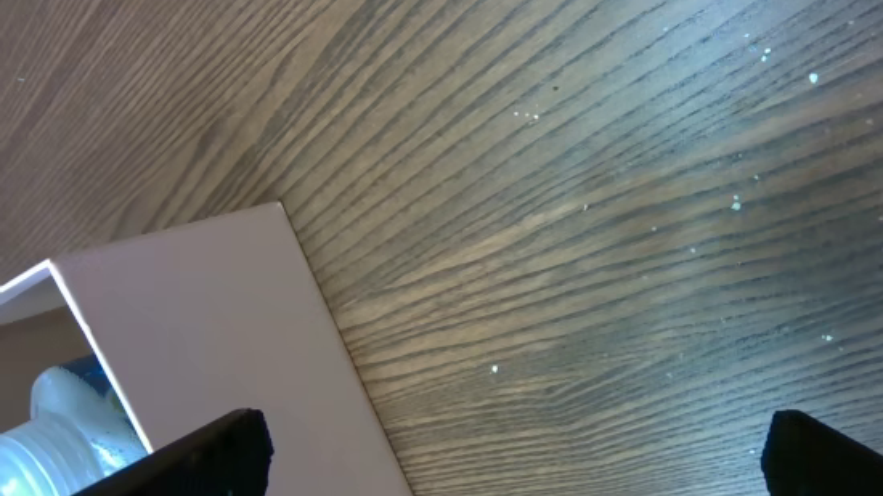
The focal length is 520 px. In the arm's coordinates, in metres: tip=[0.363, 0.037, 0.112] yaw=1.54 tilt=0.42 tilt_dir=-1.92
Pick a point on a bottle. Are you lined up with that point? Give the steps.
Bottle: pixel (76, 443)
Where the gripper would land: (633, 255)
Error right in the picture ≈ -0.188 m
Error up in the picture ≈ -0.070 m
Picture right, in the arm's axes = (cos(yaw), sin(yaw)) = (cos(1.54), sin(1.54)) = (0.031, 1.000)
Picture up, in the arm's axes = (-sin(yaw), cos(yaw)) = (-1.000, 0.031)
Move = error right × picture right + error up × picture up = -0.188 × (0.031, 1.000) + (-0.070) × (-1.000, 0.031) = (0.064, -0.190) m
Target = tip + move = (0.363, 0.037) + (0.064, -0.190) = (0.427, -0.153) m
Length of the move = √(0.064² + (-0.190)²) = 0.200 m
Lined up (within 0.02 m)? 0.200 ≥ 0.02, so no
